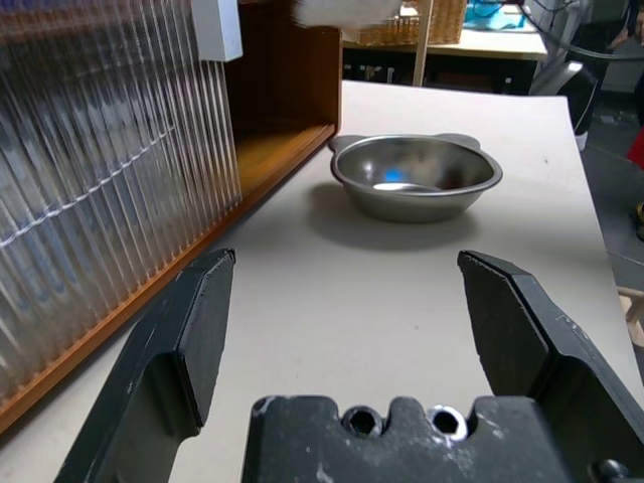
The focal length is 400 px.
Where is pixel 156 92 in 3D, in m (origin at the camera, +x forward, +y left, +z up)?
(0.236, 0.100, 0.090)

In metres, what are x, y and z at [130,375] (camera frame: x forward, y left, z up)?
(0.065, 0.032, -0.022)

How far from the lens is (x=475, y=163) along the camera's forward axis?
0.359 metres

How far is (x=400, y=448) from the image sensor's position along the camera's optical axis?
55 mm

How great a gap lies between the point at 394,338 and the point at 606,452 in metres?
0.182

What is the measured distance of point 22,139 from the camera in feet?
0.574

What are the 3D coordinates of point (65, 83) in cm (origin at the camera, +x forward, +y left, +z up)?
(18.7, 12.4, 7.7)

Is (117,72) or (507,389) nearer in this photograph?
(507,389)

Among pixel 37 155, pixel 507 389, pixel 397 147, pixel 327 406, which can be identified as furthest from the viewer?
pixel 397 147

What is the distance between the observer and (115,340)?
0.249m

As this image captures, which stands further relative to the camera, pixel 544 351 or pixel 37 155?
pixel 37 155

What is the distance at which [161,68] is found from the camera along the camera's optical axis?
0.773 feet

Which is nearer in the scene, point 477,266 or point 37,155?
point 477,266

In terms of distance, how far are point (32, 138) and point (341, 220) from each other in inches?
9.20

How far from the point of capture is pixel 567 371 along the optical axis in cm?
7.0

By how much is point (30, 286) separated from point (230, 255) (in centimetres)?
14.8

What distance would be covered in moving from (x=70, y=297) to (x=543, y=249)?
33.1 cm

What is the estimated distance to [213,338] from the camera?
8.7 cm

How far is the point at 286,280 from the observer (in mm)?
292

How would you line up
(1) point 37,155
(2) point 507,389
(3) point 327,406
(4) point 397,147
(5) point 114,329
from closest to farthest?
(3) point 327,406 < (2) point 507,389 < (1) point 37,155 < (5) point 114,329 < (4) point 397,147

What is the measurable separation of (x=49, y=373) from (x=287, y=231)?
7.66 inches

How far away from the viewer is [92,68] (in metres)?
0.197

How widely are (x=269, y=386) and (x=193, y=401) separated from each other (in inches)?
6.02
